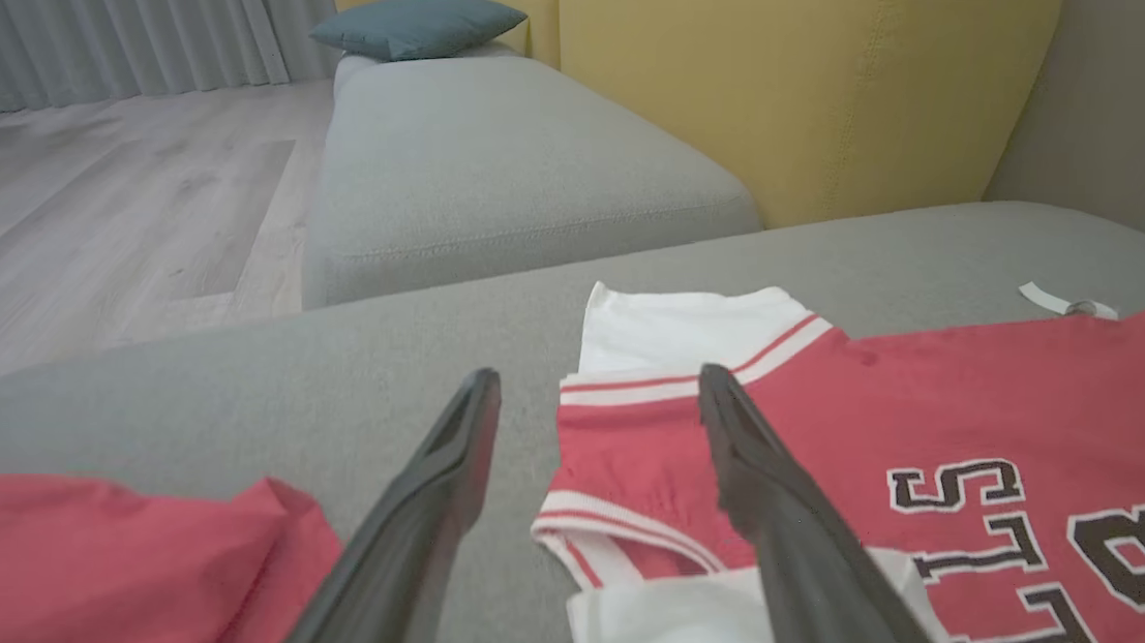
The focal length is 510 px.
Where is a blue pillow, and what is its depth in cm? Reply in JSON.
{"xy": [410, 28], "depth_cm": 135.7}
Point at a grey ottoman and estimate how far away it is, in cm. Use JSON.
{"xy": [496, 175], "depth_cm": 60.1}
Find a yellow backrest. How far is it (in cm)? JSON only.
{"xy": [832, 61], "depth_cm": 55.2}
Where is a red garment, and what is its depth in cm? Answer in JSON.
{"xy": [111, 586], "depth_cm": 14.9}
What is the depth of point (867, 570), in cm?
6.1
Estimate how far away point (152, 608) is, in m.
0.151
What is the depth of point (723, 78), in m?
0.732
